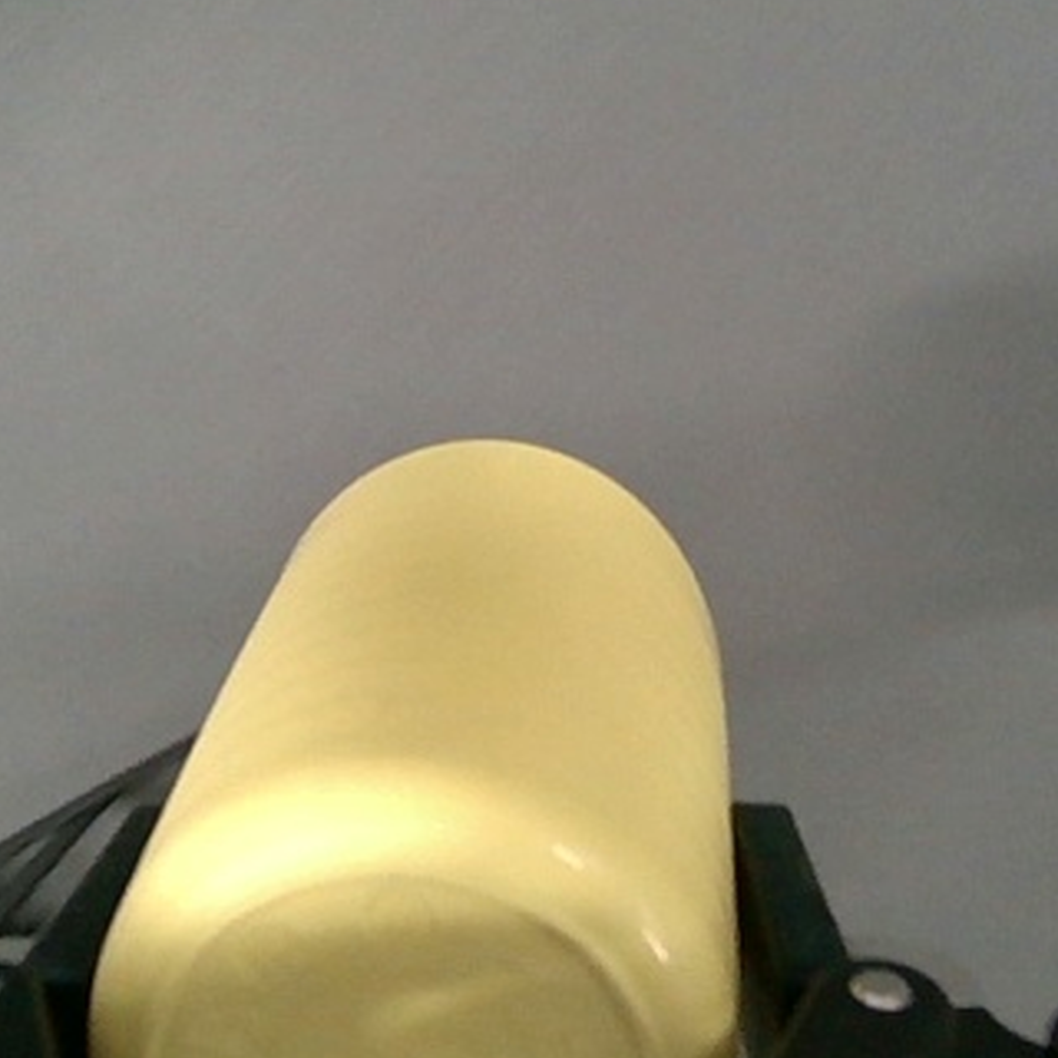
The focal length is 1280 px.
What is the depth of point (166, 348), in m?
0.350
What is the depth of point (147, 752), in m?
0.391
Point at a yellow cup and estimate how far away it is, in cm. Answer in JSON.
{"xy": [418, 970], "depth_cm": 11.0}
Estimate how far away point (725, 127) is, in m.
0.304
